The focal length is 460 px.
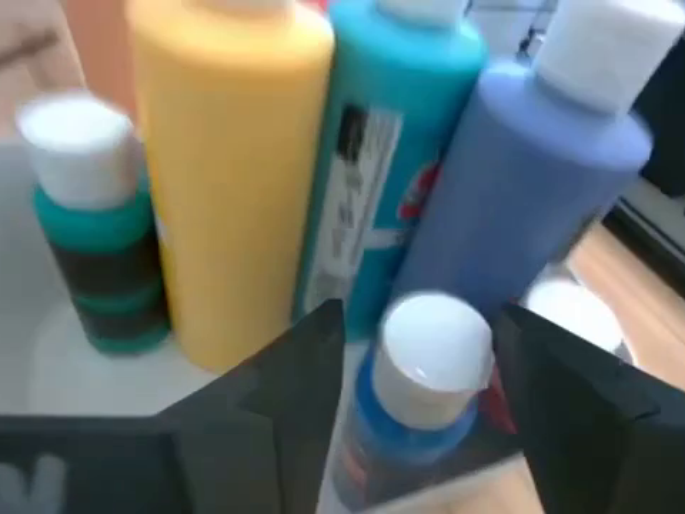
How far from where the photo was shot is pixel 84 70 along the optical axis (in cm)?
29.6

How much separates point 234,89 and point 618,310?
263mm

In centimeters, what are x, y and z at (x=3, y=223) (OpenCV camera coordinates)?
(-11.6, -1.2, 16.8)

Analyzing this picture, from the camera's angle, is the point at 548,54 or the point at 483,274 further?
the point at 483,274

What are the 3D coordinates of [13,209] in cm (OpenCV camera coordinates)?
(-11.2, -1.6, 16.8)

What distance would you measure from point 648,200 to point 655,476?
91.44 inches

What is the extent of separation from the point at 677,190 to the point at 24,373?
2.443 m

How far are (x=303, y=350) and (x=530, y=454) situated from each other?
0.048 metres

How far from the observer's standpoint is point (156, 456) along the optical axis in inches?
1.41

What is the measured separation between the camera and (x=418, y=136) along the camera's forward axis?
0.131 metres

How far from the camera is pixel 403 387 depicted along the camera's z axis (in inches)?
4.01

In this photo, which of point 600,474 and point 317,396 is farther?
point 317,396

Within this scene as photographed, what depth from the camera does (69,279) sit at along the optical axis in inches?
6.41

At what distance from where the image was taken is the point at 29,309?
19.0cm

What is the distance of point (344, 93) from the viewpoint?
5.07 inches

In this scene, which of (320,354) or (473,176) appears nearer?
(320,354)

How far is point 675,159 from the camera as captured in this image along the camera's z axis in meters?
1.919
